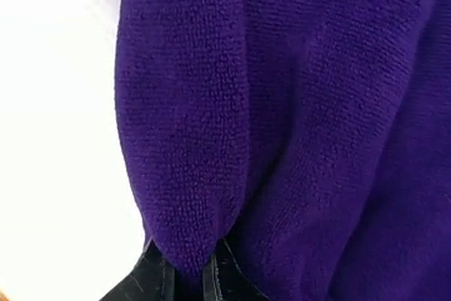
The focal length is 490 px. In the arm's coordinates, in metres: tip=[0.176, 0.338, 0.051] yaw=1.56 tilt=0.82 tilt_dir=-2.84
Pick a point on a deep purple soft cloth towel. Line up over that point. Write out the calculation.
Deep purple soft cloth towel: pixel (350, 64)
Going straight down, the gripper lands at: (225, 220)
Gap right in the picture ≈ 0.044 m
Gap up in the picture ≈ 0.051 m
Picture right, in the arm's axes = (cos(yaw), sin(yaw)) = (cos(1.56), sin(1.56)) = (0.011, 1.000)
Picture up, in the arm's axes = (-sin(yaw), cos(yaw)) = (-1.000, 0.011)
Move = gap right * picture right + gap up * picture up = 0.044 * (0.011, 1.000) + 0.051 * (-1.000, 0.011) = (-0.051, 0.045) m
Goal = tip + move = (0.176, 0.338) + (-0.051, 0.045) = (0.125, 0.383) m
Length of the move = sqrt((-0.051)^2 + 0.045^2) = 0.068 m
Lined up already (within 0.02 m)? 0.068 >= 0.02, so no
